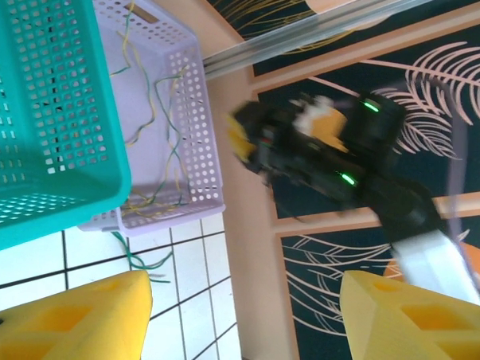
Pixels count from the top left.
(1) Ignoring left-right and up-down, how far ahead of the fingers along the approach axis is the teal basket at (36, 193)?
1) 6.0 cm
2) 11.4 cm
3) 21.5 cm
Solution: 3
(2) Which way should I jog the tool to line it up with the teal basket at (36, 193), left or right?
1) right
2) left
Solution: 2
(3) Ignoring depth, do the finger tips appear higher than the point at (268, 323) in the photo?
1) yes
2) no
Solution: 1
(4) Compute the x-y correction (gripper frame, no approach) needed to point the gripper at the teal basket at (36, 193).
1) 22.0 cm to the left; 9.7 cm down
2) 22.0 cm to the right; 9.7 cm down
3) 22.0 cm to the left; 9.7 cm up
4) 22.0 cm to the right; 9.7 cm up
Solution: 1
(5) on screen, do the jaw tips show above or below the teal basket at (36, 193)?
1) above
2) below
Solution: 2
